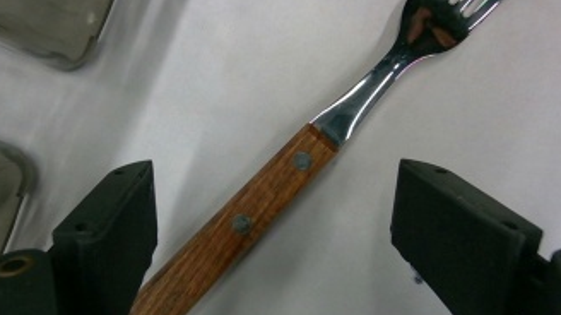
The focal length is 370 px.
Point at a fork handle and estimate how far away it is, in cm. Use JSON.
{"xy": [175, 290], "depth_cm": 11.8}
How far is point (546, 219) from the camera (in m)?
0.13
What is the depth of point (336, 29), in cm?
12.8
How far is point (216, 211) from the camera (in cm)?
12.8
